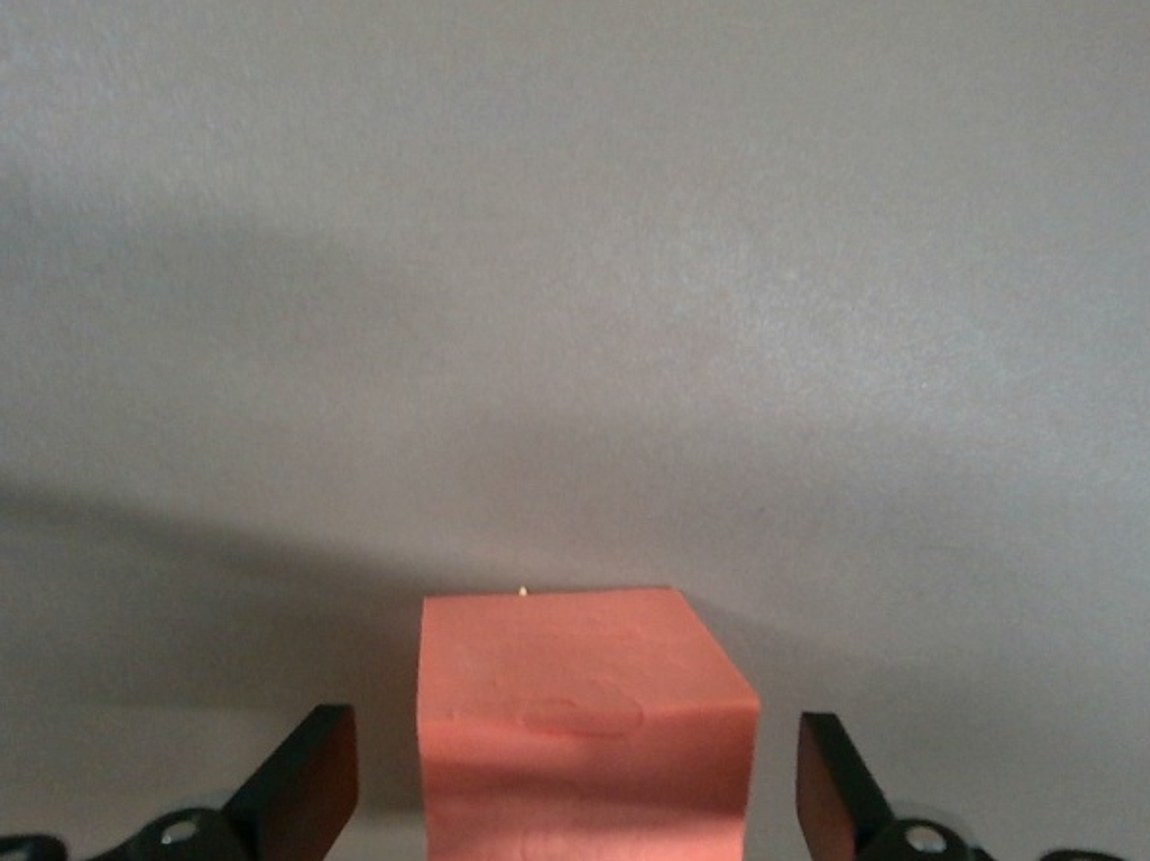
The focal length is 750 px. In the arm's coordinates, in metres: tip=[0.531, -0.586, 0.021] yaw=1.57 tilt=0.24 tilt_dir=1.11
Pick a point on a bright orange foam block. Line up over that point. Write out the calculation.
Bright orange foam block: pixel (587, 722)
Spot straight below the gripper: (578, 754)
Error right in the picture ≈ -0.003 m
Error up in the picture ≈ 0.027 m
Picture right, in the arm's axes = (cos(yaw), sin(yaw)) = (cos(1.57), sin(1.57)) = (0.001, 1.000)
Picture up, in the arm's axes = (-sin(yaw), cos(yaw)) = (-1.000, 0.001)
Move = error right · picture right + error up · picture up = -0.003 · (0.001, 1.000) + 0.027 · (-1.000, 0.001) = (-0.027, -0.003) m
New position = tip + move = (0.531, -0.586) + (-0.027, -0.003) = (0.504, -0.589) m
Length of the move = √((-0.027)² + (-0.003)²) = 0.027 m
Lined up already (within 0.02 m)? 0.027 ≥ 0.02, so no
